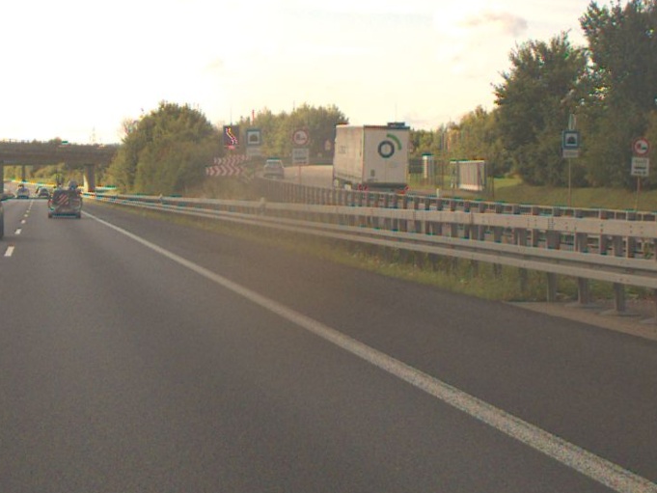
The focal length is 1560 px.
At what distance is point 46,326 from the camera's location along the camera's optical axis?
56.7ft

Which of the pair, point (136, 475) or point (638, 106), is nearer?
point (136, 475)

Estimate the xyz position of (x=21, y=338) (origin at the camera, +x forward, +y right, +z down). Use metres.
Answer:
(15.73, -3.12, 0.90)

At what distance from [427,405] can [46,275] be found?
1658 centimetres

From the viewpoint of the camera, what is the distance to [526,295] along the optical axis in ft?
79.1

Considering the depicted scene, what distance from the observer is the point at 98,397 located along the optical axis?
1159cm

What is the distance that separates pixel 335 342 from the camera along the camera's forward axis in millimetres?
16116

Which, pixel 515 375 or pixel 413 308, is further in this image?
pixel 413 308

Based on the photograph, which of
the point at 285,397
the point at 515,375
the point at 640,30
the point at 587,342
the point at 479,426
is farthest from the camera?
the point at 640,30

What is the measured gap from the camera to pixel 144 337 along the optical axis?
16.4 meters

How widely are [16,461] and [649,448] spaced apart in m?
3.88

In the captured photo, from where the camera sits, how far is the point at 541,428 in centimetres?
1045

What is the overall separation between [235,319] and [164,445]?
9.33 meters

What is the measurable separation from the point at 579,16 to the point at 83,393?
231 ft

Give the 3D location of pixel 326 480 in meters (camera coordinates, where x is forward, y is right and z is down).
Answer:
(8.46, -0.02, 1.19)

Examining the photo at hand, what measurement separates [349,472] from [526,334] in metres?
8.81

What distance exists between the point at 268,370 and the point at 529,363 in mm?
2474

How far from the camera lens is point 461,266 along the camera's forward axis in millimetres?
26365

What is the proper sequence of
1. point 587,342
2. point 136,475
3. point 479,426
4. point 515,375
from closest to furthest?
point 136,475 < point 479,426 < point 515,375 < point 587,342

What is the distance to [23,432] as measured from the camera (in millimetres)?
9900

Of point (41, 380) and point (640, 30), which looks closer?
point (41, 380)

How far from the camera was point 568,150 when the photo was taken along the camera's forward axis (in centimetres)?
7876

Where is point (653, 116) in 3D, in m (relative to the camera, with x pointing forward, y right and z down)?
(68.82, 13.68, -5.32)
